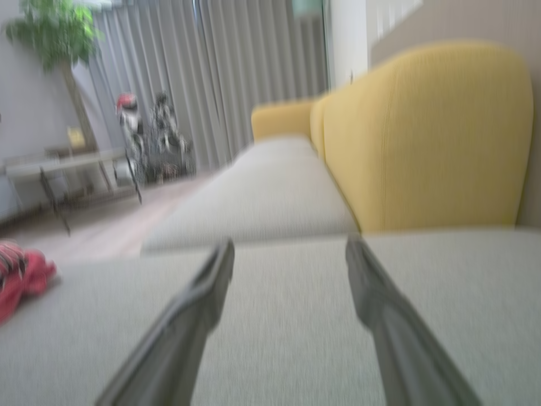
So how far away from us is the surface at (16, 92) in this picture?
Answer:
About 2.64 meters
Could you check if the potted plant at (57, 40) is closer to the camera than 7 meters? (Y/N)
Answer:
Y
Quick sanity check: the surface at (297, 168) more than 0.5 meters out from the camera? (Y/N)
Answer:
Y
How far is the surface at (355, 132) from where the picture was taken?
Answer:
About 0.69 meters
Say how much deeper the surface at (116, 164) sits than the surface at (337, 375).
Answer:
About 3.27 meters
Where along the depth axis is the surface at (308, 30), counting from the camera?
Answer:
About 3.39 meters
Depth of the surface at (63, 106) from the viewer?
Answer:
About 3.18 meters
